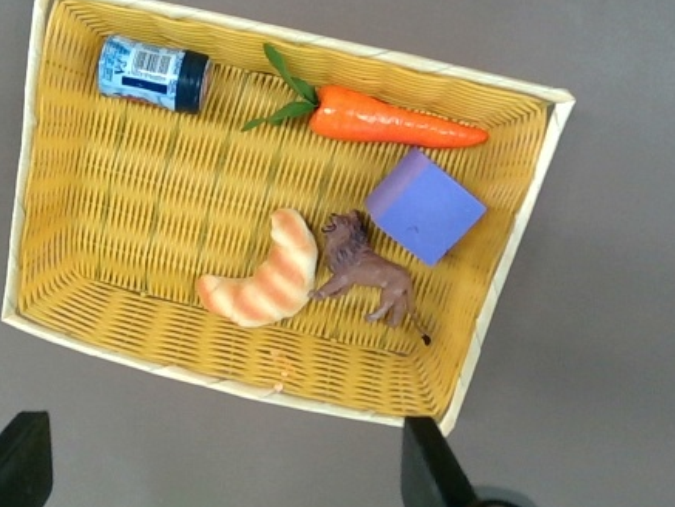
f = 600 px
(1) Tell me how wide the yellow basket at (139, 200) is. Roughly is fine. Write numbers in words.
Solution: Thirty-eight centimetres
